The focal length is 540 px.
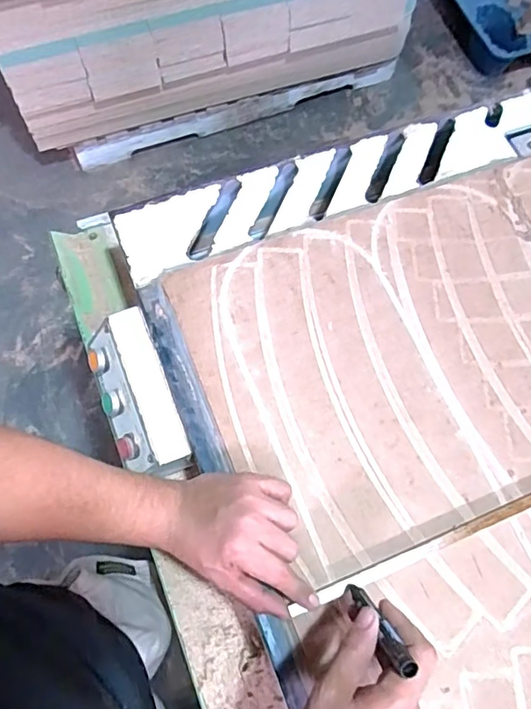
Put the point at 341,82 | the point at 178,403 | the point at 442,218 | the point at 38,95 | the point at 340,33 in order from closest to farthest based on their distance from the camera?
the point at 178,403
the point at 442,218
the point at 38,95
the point at 340,33
the point at 341,82

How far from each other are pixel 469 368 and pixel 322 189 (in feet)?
0.98

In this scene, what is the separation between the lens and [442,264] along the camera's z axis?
2.151 feet

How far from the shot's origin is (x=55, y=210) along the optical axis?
168.2cm

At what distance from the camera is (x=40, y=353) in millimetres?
1496

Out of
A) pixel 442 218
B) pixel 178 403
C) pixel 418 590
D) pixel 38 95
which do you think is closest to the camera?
pixel 418 590

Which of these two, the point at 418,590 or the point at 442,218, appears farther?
the point at 442,218

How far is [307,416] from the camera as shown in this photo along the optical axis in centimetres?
57.8

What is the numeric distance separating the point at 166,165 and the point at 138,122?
7.27 inches

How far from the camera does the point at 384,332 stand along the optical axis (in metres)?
0.62

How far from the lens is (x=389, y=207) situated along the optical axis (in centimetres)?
68.4

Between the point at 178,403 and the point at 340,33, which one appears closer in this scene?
the point at 178,403

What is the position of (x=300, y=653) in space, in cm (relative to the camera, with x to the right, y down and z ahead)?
(3.2, 27.7, 50.3)

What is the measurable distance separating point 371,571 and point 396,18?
171.3 cm

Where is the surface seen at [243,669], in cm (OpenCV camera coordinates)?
(-2.4, 33.6, 57.8)

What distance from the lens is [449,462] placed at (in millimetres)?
568

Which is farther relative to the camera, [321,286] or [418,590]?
[321,286]

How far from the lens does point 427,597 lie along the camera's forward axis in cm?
52.1

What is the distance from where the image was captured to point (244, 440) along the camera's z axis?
56.5cm

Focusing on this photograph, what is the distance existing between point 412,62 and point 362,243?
1610 mm

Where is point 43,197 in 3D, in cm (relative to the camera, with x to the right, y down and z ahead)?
(-68.9, -48.5, 168.3)

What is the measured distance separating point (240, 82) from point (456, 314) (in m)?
1.32

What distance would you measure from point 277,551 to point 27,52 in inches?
54.32
